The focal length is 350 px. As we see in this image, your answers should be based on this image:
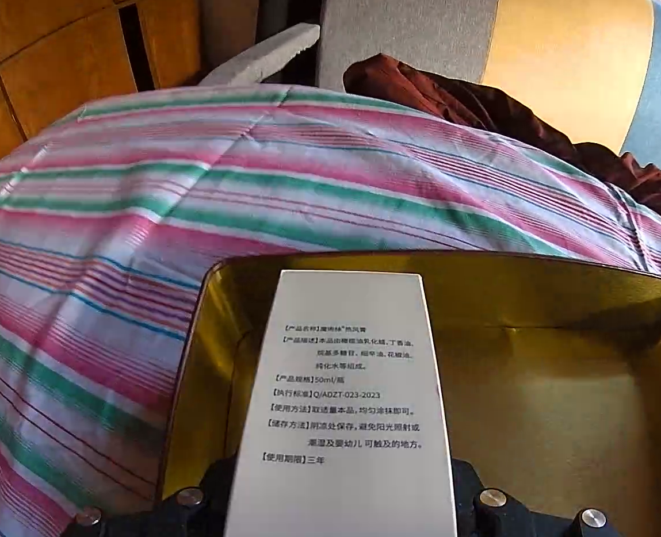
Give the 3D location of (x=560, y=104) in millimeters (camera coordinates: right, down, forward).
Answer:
(509, -405, 624)

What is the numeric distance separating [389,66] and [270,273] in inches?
13.08

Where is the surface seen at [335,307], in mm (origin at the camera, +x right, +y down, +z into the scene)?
(2, 12, 111)

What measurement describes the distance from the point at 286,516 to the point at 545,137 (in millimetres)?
423

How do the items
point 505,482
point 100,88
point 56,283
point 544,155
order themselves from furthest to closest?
point 100,88
point 544,155
point 56,283
point 505,482

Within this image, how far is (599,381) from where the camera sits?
0.143m

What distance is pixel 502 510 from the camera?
0.060 metres

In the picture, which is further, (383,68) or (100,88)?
(100,88)

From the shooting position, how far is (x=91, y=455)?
12.2 cm

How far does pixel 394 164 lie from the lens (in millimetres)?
249

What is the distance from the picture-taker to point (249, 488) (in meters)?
0.069

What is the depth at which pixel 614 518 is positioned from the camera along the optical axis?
9.5 cm

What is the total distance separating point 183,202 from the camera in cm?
23.2

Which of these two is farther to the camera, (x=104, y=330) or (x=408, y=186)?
(x=408, y=186)

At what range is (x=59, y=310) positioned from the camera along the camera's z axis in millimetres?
171

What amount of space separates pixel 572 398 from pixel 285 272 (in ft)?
0.493

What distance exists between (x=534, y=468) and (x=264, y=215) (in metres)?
0.203

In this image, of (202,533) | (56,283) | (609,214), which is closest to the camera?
(202,533)

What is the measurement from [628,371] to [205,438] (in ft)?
0.727

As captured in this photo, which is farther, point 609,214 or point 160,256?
point 609,214

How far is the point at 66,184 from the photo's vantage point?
274 mm

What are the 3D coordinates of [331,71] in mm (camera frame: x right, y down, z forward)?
(0, -480, 760)

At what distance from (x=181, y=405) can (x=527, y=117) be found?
436 millimetres
